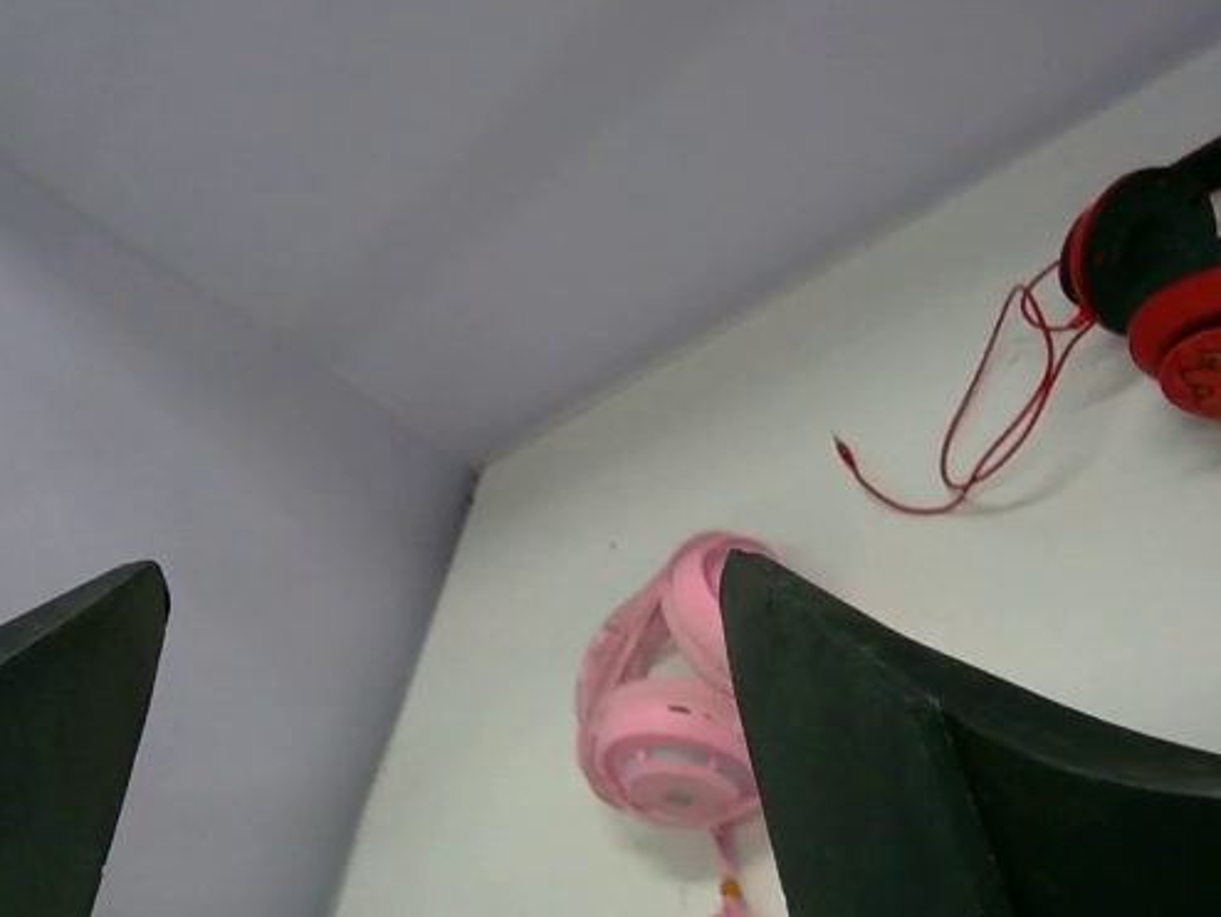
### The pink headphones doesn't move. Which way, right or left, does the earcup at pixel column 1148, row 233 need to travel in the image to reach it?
left

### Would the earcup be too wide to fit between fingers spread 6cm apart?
yes

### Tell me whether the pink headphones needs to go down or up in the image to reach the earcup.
up

